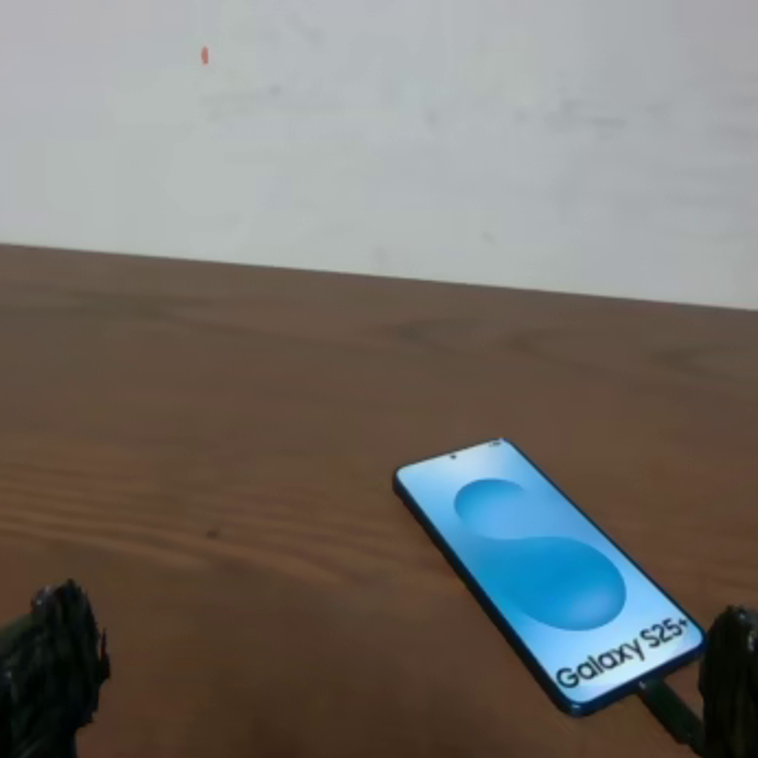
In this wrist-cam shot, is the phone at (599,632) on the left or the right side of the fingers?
right
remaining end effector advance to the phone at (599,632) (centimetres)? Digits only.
15.2
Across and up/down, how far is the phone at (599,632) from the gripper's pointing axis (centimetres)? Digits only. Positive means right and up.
8.2, -14.7
